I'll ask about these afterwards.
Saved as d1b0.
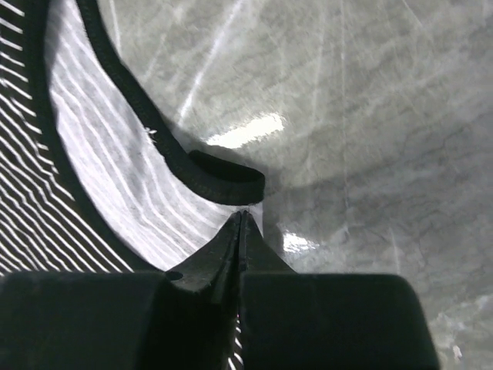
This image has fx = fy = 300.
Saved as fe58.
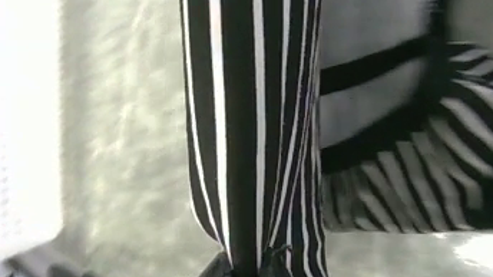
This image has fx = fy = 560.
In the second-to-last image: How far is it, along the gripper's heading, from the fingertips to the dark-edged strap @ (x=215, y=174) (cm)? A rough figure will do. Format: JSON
{"estimate_cm": 3}
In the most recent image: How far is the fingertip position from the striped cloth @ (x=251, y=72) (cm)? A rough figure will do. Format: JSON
{"estimate_cm": 5}
